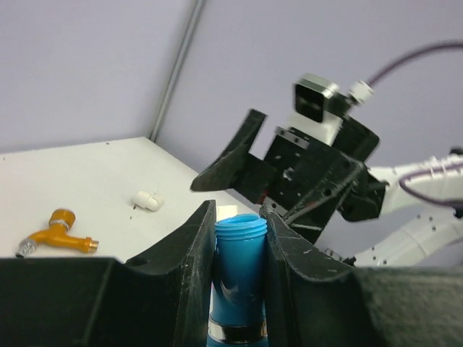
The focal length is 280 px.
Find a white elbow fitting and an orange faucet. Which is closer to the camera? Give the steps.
White elbow fitting: pixel (150, 202), depth ≈ 66.0 cm
Orange faucet: pixel (61, 220), depth ≈ 49.2 cm
Comparison: 49.2 < 66.0
Closer: orange faucet
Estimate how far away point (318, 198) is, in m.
0.260
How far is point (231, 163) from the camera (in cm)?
31.7
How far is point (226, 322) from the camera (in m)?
0.107
